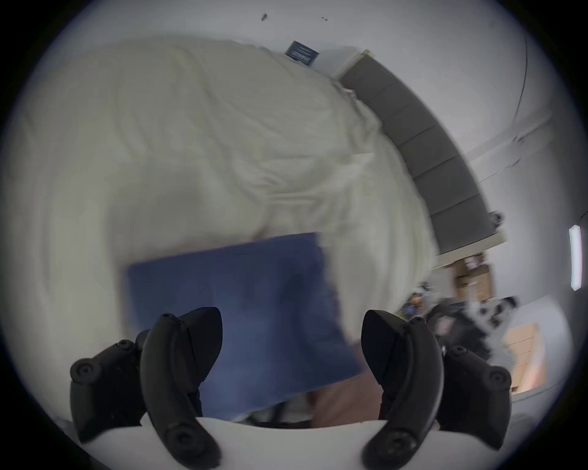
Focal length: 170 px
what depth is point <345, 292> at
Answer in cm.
Its depth is about 27 cm.
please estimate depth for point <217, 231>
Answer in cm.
About 19 cm from the camera.
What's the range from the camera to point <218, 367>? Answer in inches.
5 in.
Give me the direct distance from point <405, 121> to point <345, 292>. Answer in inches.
Somewhere around 31 in.
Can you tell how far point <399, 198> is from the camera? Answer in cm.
Approximately 51 cm.
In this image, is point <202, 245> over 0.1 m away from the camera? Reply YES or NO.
YES.
